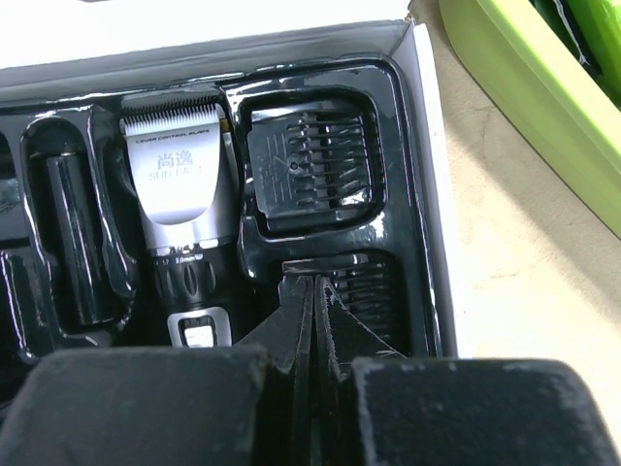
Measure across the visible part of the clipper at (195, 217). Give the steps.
True size: about 3.7 cm
Opposite edges: (142, 228), (238, 210)
Size in the image = sqrt((238 - 142)^2 + (228 - 210)^2) = 98 px
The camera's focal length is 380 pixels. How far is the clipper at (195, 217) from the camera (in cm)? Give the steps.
Distance = focal length * true size / size in the image = 380 * 3.7 / 98 = 14.3 cm
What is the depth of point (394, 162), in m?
0.142
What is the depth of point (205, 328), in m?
0.148
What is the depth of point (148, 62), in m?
0.136
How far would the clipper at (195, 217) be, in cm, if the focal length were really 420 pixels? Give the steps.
Distance = focal length * true size / size in the image = 420 * 3.7 / 98 = 15.9 cm
